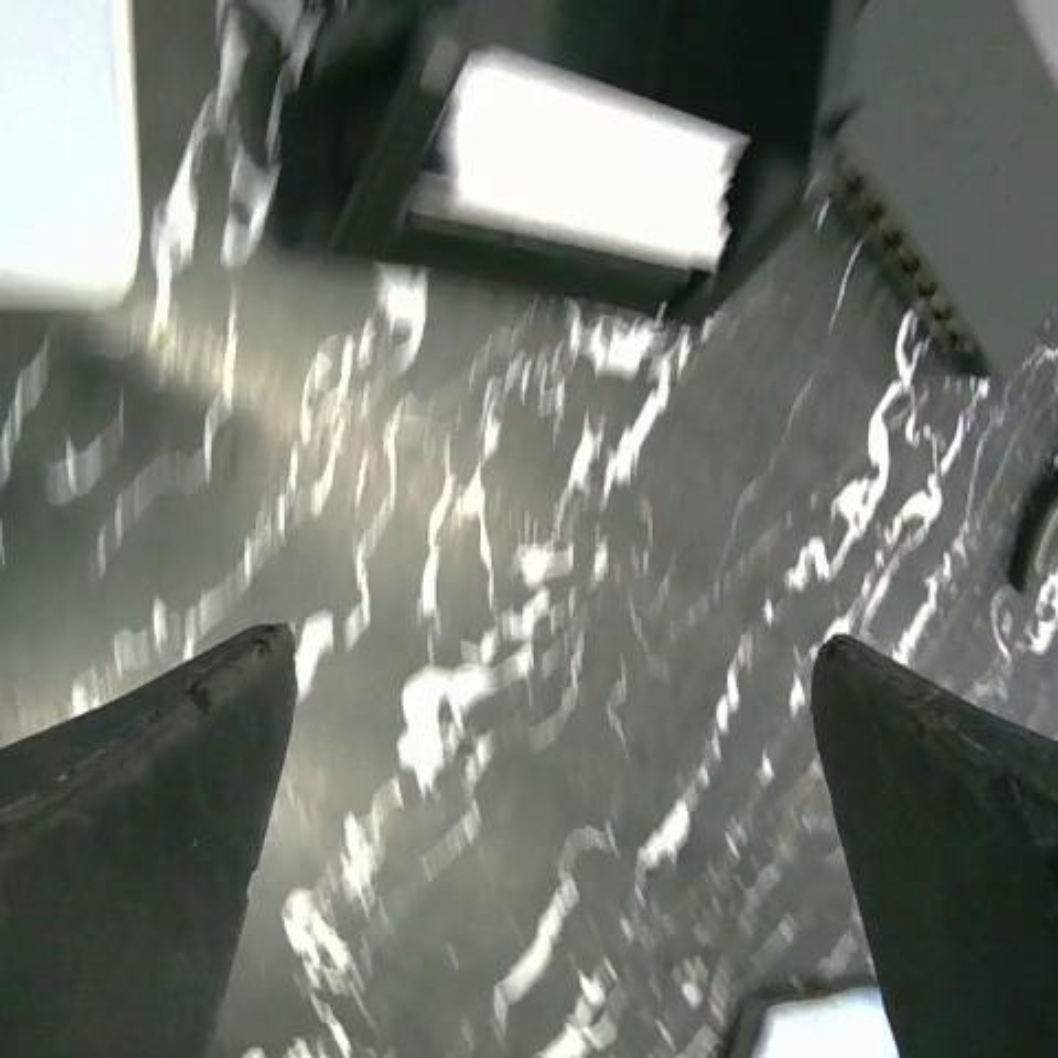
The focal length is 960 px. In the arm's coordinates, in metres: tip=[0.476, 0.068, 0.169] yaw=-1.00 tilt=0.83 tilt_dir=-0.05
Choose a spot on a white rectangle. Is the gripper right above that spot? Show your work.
White rectangle: at (583, 155)
Where the gripper would land: (276, 495)
Error right in the image ~ 0.067 m
Error up in the image ~ 0.090 m
Image right, in the arm's axes = (cos(yaw), sin(yaw)) = (cos(-1.00), sin(-1.00)) = (0.540, -0.841)
Image up, in the arm's axes = (-sin(yaw), cos(yaw)) = (0.841, 0.540)
Move = error right * image right + error up * image up = 0.067 * (0.540, -0.841) + 0.090 * (0.841, 0.540) = (0.112, -0.008) m
New position = tip + move = (0.476, 0.068) + (0.112, -0.008) = (0.588, 0.060) m
Distance to move = sqrt(0.112**2 + (-0.008)**2) = 0.112 m
Lined up (within 0.02 m)? 0.112 >= 0.02, so no
